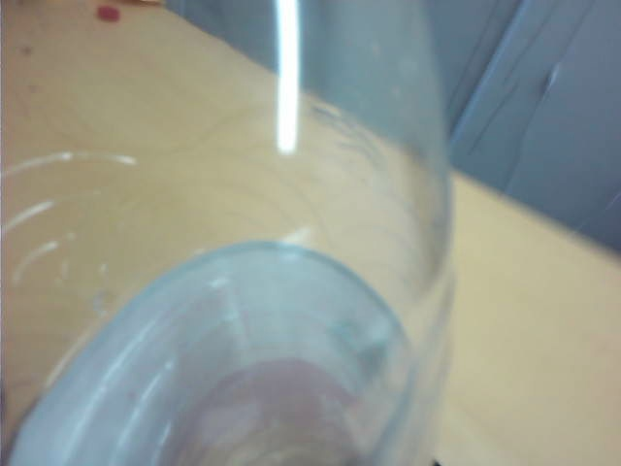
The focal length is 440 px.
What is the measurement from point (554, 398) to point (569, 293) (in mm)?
156

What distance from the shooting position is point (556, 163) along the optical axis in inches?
65.17

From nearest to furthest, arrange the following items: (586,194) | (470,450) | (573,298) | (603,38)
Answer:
(470,450), (573,298), (603,38), (586,194)

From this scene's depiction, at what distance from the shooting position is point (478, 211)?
22.19 inches

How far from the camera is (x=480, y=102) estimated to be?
5.657 ft

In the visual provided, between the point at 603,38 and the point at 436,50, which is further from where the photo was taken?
the point at 436,50

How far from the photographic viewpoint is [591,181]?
1612 mm

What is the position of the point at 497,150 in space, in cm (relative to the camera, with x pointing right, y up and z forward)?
(72.0, 32.0, 176.1)

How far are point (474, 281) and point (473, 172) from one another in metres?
1.511

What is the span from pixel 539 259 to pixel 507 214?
84 millimetres

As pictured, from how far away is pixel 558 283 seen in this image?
0.487 metres

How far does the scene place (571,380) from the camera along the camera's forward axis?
38.3 cm

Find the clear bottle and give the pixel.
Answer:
(292, 340)

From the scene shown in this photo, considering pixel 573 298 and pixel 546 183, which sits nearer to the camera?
pixel 573 298

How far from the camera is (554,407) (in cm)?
35.6

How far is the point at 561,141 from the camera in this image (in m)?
1.618

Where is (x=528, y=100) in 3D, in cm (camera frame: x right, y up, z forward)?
(77.9, 48.1, 162.8)

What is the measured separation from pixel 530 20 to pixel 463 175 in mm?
612
